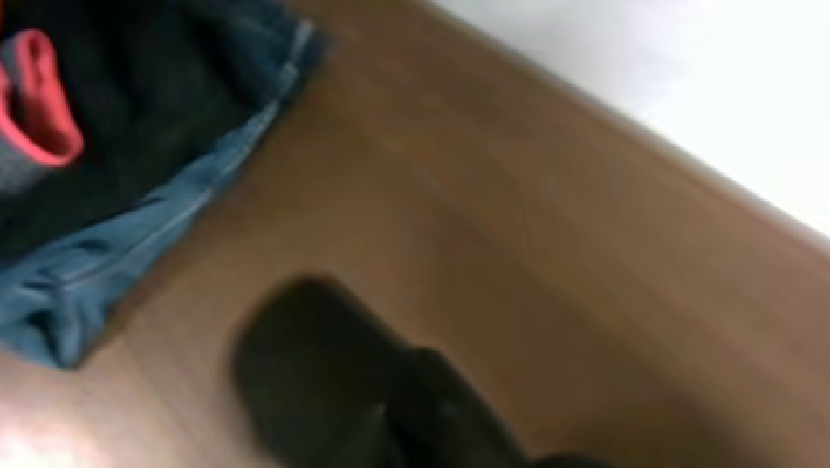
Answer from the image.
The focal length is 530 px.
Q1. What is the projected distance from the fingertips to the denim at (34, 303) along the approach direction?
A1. 27.5 centimeters

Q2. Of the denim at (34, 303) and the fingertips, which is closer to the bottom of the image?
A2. The fingertips

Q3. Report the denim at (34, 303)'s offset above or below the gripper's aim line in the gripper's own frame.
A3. Down 14.4 centimeters

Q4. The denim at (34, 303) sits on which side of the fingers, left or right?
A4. Left

